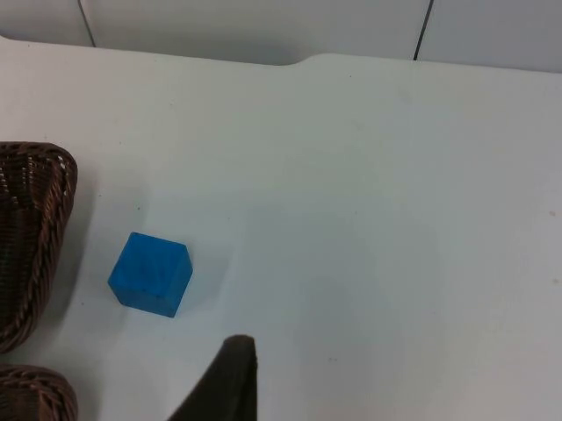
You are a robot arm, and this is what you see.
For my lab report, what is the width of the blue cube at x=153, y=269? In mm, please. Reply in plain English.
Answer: To fit around the blue cube at x=153, y=269, the fingers should spread 64 mm.
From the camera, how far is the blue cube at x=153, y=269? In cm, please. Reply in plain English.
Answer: The depth of the blue cube at x=153, y=269 is 43.5 cm.
